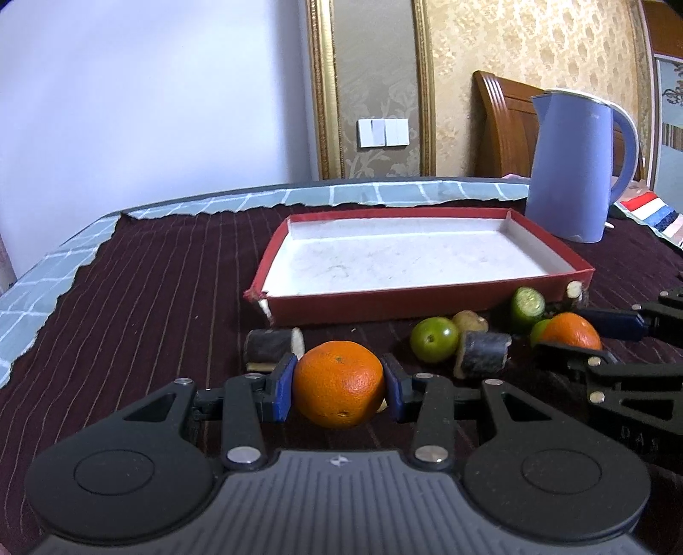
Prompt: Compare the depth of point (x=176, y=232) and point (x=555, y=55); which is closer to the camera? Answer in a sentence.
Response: Point (x=176, y=232) is closest.

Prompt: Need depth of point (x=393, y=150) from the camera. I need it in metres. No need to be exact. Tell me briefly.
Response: 0.96 m or so.

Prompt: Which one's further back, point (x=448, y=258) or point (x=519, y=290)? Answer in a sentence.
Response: I'd go with point (x=448, y=258).

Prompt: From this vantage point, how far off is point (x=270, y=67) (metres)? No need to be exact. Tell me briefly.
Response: About 0.80 m from the camera.

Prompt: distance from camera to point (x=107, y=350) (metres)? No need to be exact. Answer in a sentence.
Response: Point (x=107, y=350) sits about 0.24 m away.

